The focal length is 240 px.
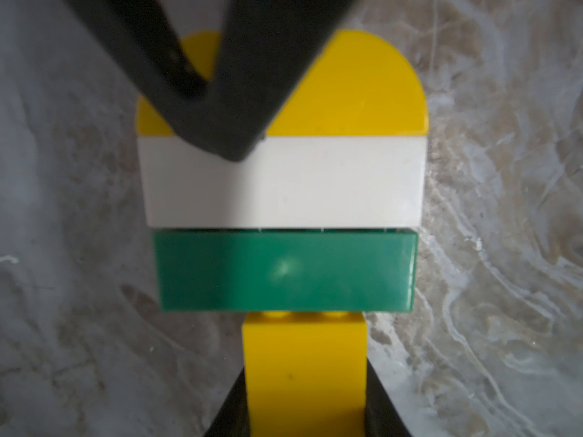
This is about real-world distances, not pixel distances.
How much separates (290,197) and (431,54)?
6.9 centimetres

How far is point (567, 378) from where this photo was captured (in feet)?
0.303

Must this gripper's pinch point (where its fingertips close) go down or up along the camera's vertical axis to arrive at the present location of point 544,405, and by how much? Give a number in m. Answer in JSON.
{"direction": "down", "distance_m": 0.021}

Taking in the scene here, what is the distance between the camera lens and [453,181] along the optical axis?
0.276 feet

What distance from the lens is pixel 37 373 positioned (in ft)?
0.348

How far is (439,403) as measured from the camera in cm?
9.7

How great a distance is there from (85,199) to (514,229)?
15.7cm

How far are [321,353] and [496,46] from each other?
0.105m

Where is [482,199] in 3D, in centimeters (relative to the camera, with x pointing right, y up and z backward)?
(6.9, 0.7, -8.4)

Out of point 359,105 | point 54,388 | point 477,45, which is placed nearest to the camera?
point 359,105

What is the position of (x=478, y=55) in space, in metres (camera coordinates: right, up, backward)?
(0.062, 0.050, -0.078)

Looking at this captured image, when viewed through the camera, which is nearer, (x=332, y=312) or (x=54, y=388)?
(x=332, y=312)

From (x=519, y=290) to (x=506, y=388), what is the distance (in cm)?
4.1

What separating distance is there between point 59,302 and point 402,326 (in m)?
0.134

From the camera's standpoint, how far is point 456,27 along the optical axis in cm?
7.7

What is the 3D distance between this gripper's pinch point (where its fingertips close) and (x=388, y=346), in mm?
33

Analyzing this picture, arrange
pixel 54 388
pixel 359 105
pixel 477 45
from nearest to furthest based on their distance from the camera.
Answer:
pixel 359 105, pixel 477 45, pixel 54 388

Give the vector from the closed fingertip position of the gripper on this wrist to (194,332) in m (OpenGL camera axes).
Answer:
(-0.045, 0.011, -0.006)

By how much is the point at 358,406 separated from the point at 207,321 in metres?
0.062

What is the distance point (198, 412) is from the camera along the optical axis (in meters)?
0.105

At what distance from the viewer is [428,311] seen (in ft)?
0.301

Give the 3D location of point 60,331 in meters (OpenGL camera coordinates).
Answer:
(-0.091, -0.042, -0.103)

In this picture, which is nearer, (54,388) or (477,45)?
(477,45)

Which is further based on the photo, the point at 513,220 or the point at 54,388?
the point at 54,388

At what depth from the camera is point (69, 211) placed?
0.095m

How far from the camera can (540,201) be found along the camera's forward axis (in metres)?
0.083

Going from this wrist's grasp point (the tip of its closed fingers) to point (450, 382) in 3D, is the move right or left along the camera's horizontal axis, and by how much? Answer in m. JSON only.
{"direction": "right", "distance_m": 0.060}
